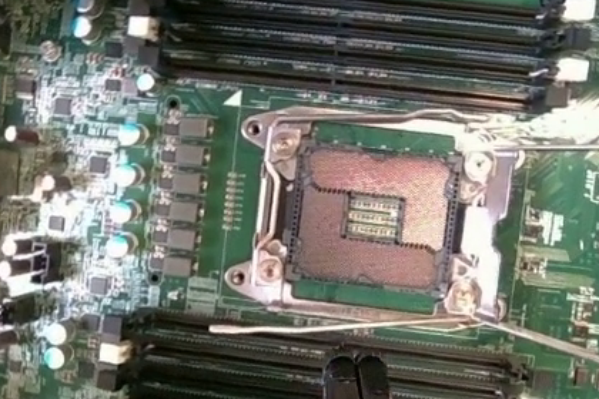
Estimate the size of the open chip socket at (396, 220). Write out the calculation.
True size ≈ 5.8 cm
Edges: (293, 208), (453, 227)
Apparent size = √((453 - 293)² + (227 - 208)²) = 161 px
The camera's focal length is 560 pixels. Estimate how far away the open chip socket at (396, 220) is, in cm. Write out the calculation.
Depth = focal length · true size / apparent size = 560 · 5.8 / 161 = 20.2 cm
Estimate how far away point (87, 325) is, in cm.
21.5
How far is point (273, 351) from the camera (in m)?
0.210
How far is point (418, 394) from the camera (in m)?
0.203
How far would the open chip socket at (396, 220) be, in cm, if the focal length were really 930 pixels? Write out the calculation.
Depth = focal length · true size / apparent size = 930 · 5.8 / 161 = 33.5 cm
